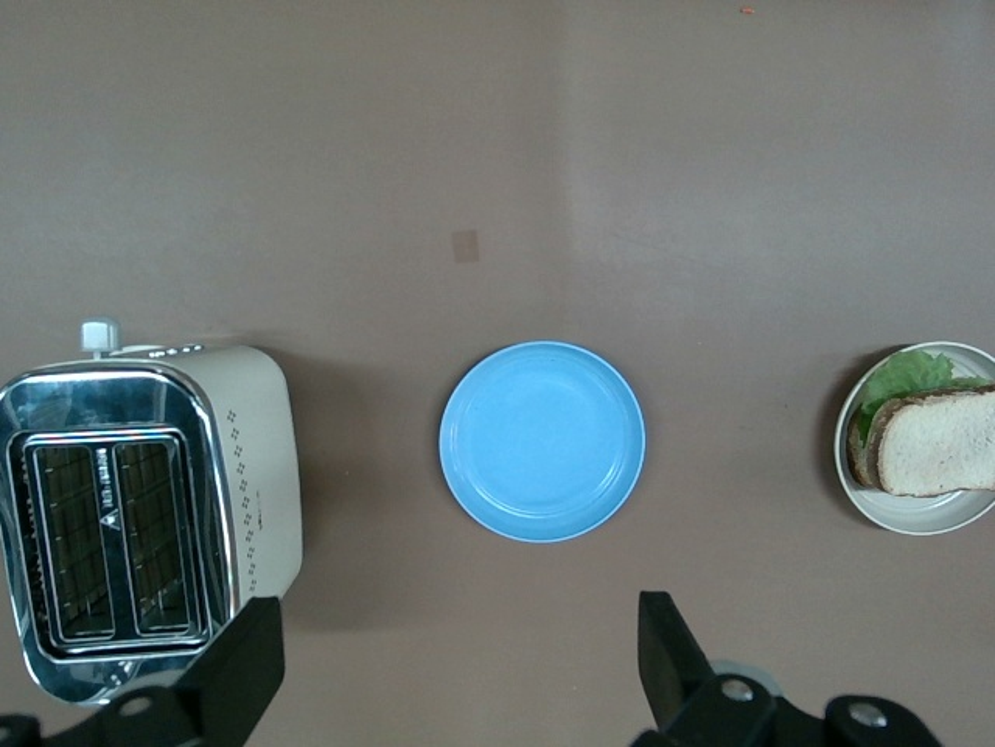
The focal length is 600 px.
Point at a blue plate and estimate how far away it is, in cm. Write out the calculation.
Position in the image: (541, 441)
Edge pixels: (439, 441), (645, 441)
Size in pixels = 645 - 439 = 206 px
Real size ~ 20.1 cm
Depth = focal length * real size / size in pixels = 600 * 20.1 / 206 = 58.5 cm
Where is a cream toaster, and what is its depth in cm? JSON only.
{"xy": [140, 514], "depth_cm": 42.4}
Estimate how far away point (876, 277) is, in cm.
59.7
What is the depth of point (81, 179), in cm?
55.2
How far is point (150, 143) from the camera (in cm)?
55.0
